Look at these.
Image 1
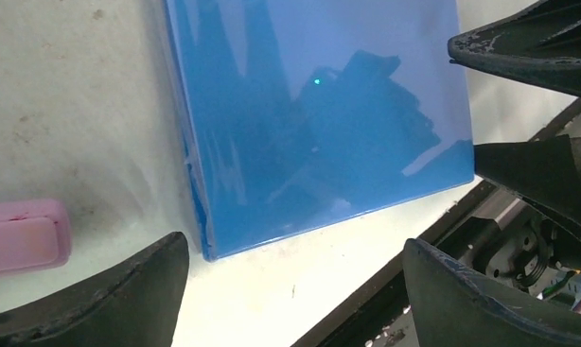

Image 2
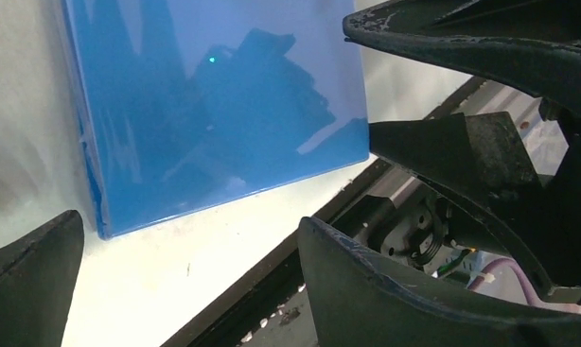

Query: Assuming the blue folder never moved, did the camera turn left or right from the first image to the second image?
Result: right
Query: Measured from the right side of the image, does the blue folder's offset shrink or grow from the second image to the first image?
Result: shrink
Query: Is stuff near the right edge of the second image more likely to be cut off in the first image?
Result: yes
